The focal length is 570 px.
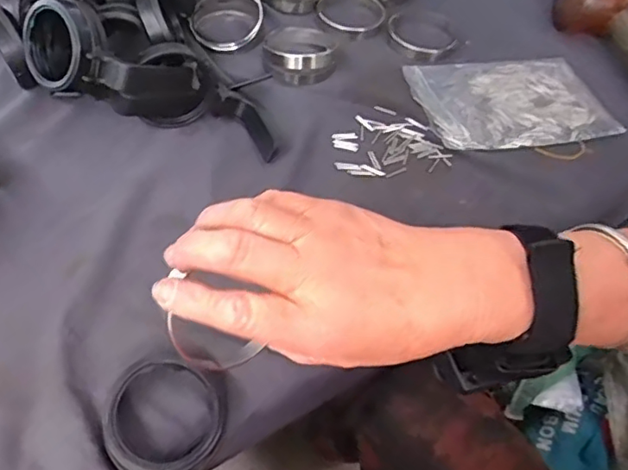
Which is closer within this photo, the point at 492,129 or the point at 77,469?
the point at 77,469

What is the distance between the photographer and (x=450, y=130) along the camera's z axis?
509 mm

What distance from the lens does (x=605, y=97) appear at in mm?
558

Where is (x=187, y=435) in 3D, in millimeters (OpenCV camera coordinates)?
(-76, 120, 339)

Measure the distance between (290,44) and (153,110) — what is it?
16.7 cm

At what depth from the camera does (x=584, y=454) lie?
0.793 m

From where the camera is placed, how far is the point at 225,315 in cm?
25.5

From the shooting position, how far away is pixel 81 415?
0.327 m

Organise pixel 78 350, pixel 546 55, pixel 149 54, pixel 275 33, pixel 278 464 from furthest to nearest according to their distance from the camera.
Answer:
pixel 278 464, pixel 546 55, pixel 275 33, pixel 149 54, pixel 78 350

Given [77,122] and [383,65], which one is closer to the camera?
[77,122]

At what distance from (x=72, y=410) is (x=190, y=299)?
13.1 cm

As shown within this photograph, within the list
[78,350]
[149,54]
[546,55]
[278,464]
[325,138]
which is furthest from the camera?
[278,464]

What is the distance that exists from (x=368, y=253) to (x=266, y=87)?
285 millimetres

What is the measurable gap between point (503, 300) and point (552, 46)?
17.35 inches

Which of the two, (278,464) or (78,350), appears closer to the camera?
(78,350)

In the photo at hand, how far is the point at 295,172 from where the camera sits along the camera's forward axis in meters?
0.468

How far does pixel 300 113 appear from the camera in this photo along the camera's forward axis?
1.631 feet

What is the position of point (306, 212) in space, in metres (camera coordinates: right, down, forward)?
(-0.004, -0.011, 0.275)

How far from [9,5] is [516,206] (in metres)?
0.442

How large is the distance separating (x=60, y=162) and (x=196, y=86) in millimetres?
132

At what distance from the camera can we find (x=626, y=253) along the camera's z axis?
11.34 inches

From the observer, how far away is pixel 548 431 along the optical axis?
0.811 metres

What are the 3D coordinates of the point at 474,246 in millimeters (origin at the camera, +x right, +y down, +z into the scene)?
(76, 5, 284)
